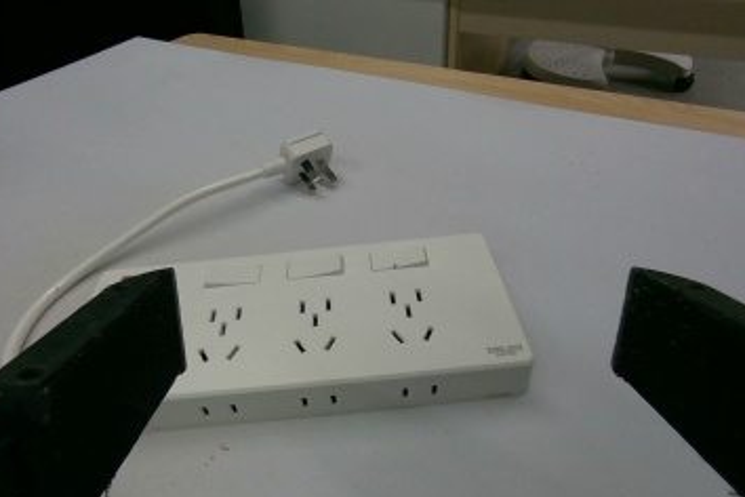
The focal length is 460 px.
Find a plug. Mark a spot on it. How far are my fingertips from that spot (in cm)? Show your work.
Where the fingertips would meet: at (391, 279), depth ≈ 11.2 cm
Plug: at (308, 150), depth ≈ 32.1 cm
Ahead = object depth - fingertip depth = 32.1 - 11.2 = 20.9 cm
Right of the fingertips ≈ -4.1 cm
Down from the fingertips ≈ -7.8 cm
Total distance = sqrt(ahead^2 + right^2 + down^2) = sqrt(20.9^2 + (-4.1)^2 + (-7.8)^2) = 22.7 cm
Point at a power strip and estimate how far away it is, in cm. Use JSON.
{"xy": [354, 329], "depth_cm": 20.9}
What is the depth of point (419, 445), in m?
0.192
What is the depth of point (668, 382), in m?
0.081
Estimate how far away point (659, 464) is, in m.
0.177
